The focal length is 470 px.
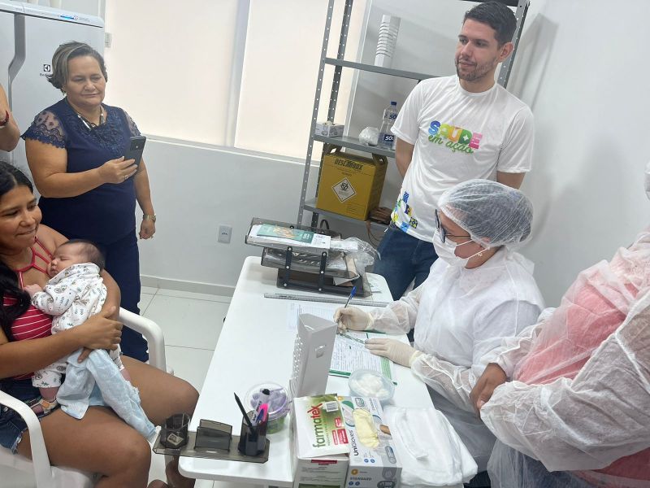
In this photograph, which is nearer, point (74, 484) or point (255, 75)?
point (74, 484)

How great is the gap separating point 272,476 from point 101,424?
1.87 feet

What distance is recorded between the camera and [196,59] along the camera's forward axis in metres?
2.84

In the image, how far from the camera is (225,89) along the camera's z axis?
2.92 meters

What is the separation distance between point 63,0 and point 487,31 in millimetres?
2269

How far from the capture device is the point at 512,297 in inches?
50.6

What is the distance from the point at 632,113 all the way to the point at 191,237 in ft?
8.11

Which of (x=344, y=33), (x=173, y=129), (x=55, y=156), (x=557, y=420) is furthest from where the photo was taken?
(x=173, y=129)

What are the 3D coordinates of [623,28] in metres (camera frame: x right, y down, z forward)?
(1.02, -0.73, 1.60)

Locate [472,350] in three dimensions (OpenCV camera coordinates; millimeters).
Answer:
(426, 307, 1358)

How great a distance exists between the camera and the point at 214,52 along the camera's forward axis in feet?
9.30

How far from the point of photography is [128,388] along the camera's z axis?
1.30 metres

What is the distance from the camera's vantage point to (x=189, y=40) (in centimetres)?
280

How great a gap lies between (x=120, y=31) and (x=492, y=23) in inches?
83.7

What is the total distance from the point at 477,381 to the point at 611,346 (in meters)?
0.45

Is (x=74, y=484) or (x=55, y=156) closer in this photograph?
(x=74, y=484)

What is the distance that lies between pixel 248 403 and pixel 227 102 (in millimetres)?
2310

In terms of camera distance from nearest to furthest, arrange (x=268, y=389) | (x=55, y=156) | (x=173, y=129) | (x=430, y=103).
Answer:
(x=268, y=389)
(x=55, y=156)
(x=430, y=103)
(x=173, y=129)

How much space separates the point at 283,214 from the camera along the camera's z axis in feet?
9.94

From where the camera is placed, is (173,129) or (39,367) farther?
(173,129)

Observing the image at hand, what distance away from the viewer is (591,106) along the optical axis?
1708 millimetres

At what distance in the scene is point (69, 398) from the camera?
1.25m

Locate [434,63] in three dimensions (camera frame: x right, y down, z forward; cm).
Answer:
(64, -105, 273)
